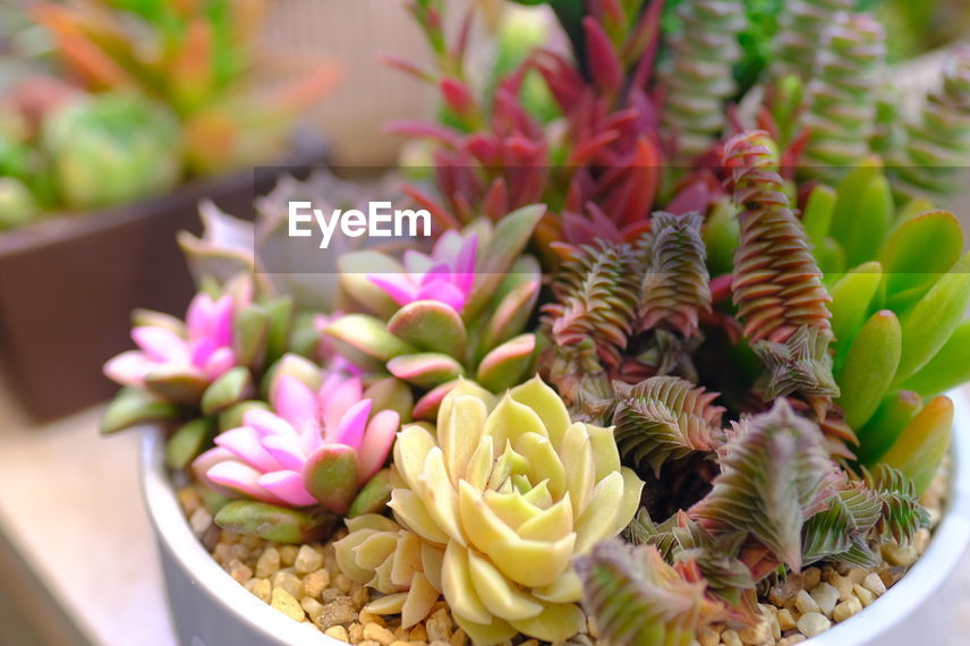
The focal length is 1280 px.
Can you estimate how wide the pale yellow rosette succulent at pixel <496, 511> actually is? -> Approx. 5.0cm
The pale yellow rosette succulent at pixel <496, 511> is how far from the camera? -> Approx. 22.1cm
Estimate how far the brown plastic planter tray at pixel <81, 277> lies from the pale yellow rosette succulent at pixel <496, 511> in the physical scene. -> Approx. 19.3cm
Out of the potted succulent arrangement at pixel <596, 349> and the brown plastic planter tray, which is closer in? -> The potted succulent arrangement
